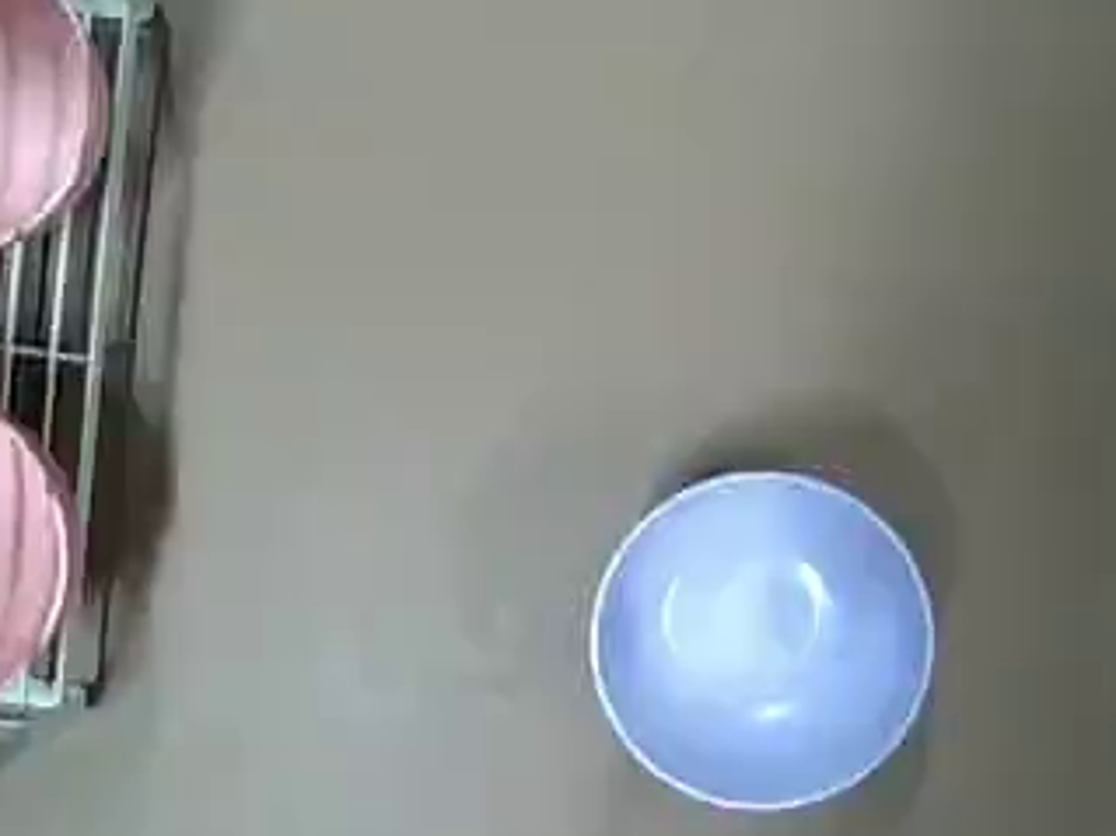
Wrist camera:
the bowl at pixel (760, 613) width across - 5 in
